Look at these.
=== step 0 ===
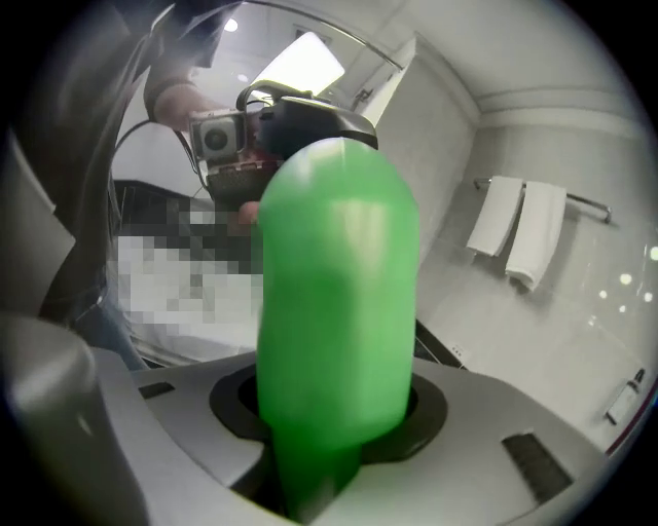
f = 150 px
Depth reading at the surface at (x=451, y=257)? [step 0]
Approximately 0.629 m.
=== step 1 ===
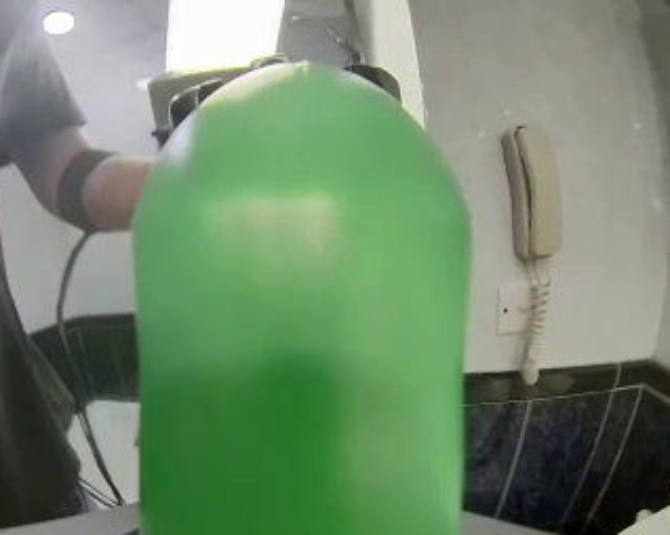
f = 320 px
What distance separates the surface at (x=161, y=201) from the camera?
Approximately 0.060 m.
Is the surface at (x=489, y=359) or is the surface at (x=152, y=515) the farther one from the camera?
The surface at (x=489, y=359).
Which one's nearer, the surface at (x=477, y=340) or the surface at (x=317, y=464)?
The surface at (x=317, y=464).
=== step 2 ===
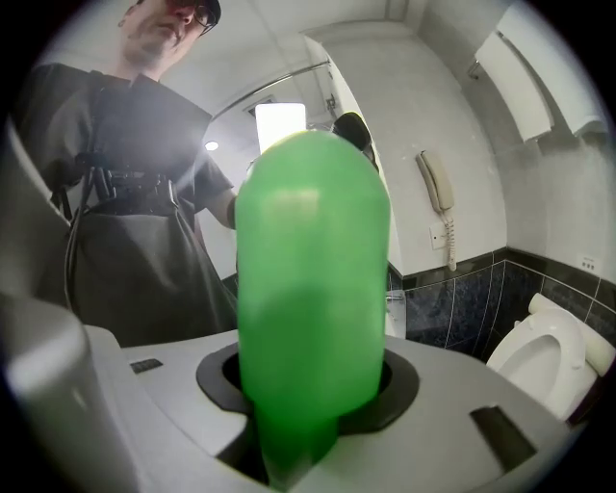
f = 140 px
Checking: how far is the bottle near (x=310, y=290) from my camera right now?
Approximately 0.048 m.
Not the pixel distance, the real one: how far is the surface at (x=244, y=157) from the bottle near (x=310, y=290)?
Approximately 1.859 m.
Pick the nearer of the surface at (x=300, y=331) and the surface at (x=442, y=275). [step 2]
The surface at (x=300, y=331).
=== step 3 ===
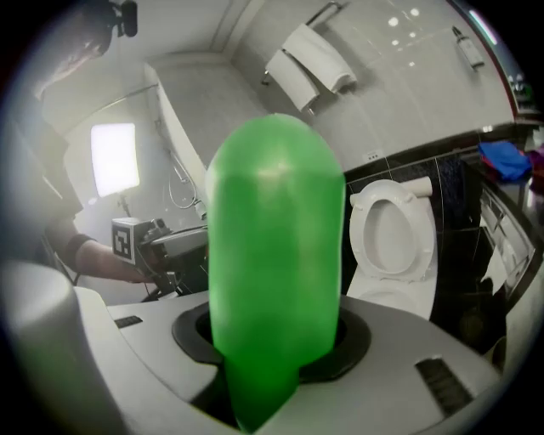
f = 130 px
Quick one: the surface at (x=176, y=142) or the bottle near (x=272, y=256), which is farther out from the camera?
The surface at (x=176, y=142).
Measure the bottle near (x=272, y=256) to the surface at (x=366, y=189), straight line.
Approximately 0.546 m.
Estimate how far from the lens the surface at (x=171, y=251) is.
Approximately 0.167 m.
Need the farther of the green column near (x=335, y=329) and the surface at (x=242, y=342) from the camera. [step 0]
The surface at (x=242, y=342).
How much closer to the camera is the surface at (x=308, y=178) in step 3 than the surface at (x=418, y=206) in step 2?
0.380 m.
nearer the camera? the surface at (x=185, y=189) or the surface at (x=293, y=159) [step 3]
The surface at (x=293, y=159).
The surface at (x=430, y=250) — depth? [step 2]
Approximately 0.453 m.
